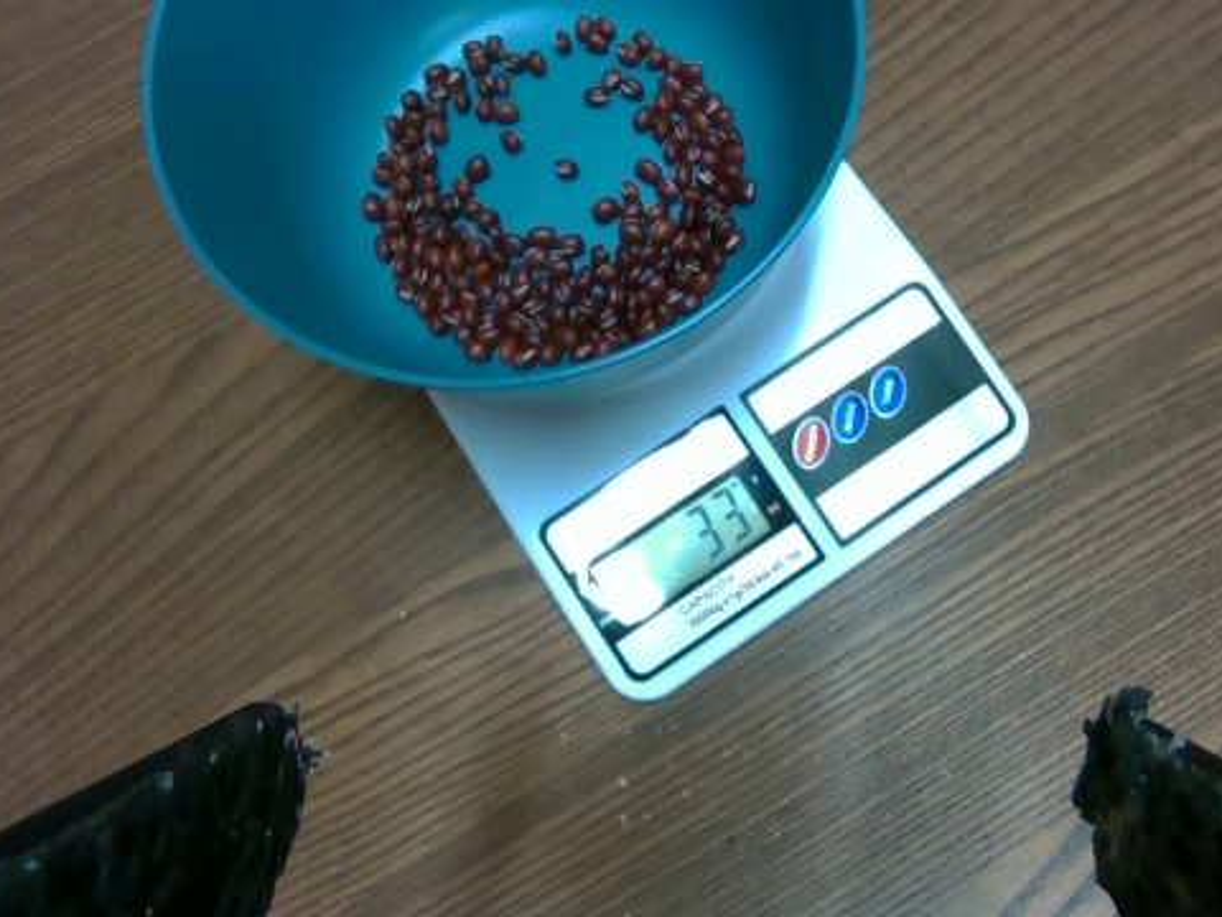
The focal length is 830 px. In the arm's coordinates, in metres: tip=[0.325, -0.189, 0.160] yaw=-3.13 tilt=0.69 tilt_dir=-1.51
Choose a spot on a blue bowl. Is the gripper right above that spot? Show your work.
Blue bowl: at (276, 77)
Spot straight below the gripper: (724, 695)
Gap right in the image ≈ -0.120 m
Gap up in the image ≈ 0.162 m
Image right, in the arm's axes = (cos(yaw), sin(yaw)) = (cos(-3.13), sin(-3.13)) = (-1.000, -0.012)
Image up, in the arm's axes = (-sin(yaw), cos(yaw)) = (0.012, -1.000)
Move = gap right * image right + gap up * image up = -0.120 * (-1.000, -0.012) + 0.162 * (0.012, -1.000) = (0.122, -0.161) m
Goal = tip + move = (0.325, -0.189) + (0.122, -0.161) = (0.447, -0.350) m
Length of the move = sqrt(0.122^2 + (-0.161)^2) = 0.202 m
Lined up (within 0.02 m)? 0.202 >= 0.02, so no
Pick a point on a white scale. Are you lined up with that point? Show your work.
White scale: at (706, 487)
Spot straight below the gripper: (724, 695)
Gap right in the image ≈ -0.005 m
Gap up in the image ≈ 0.061 m
Image right, in the arm's axes = (cos(yaw), sin(yaw)) = (cos(-3.13), sin(-3.13)) = (-1.000, -0.012)
Image up, in the arm's axes = (-sin(yaw), cos(yaw)) = (0.012, -1.000)
Move = gap right * image right + gap up * image up = -0.005 * (-1.000, -0.012) + 0.061 * (0.012, -1.000) = (0.006, -0.061) m
Goal = tip + move = (0.325, -0.189) + (0.006, -0.061) = (0.331, -0.250) m
Length of the move = sqrt(0.006^2 + (-0.061)^2) = 0.061 m
Lined up (within 0.02 m)? 0.061 >= 0.02, so no
